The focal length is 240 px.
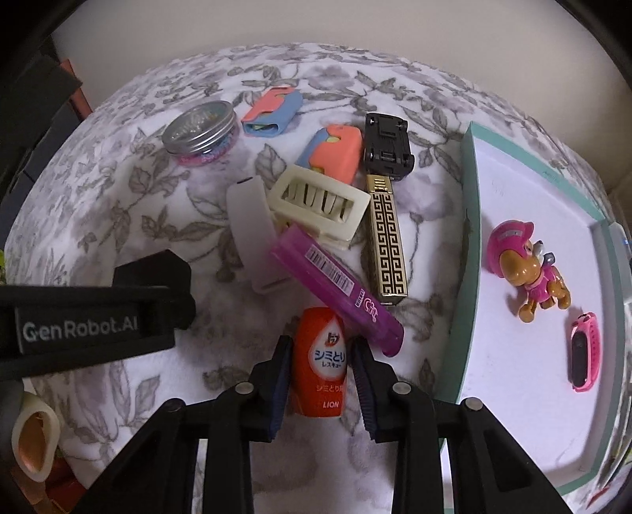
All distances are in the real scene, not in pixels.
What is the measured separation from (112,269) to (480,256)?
0.842 feet

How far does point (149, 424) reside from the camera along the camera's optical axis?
0.05 m

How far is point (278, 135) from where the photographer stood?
187mm

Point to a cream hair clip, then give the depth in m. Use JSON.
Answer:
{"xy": [320, 201], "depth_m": 0.125}

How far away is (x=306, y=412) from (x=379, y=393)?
0.04 meters

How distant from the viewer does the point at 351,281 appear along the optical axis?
10.7 centimetres

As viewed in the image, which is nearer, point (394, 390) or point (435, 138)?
point (394, 390)

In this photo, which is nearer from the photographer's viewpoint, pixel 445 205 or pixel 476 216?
pixel 476 216

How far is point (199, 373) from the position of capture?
121 millimetres

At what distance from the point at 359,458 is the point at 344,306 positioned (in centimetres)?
8.5

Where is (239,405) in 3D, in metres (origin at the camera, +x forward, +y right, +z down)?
(0.067, -0.026, 0.041)

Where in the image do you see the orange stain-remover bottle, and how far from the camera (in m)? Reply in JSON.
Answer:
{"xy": [320, 367], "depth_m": 0.101}

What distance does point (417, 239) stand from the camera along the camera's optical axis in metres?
0.15

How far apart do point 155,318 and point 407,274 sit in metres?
0.13

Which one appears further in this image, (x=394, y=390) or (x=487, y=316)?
(x=487, y=316)

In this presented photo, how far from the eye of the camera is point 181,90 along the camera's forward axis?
0.25m

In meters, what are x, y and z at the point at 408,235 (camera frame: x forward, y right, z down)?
(0.149, 0.057, -0.028)

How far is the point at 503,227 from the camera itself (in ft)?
0.38

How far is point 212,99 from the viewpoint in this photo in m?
0.22
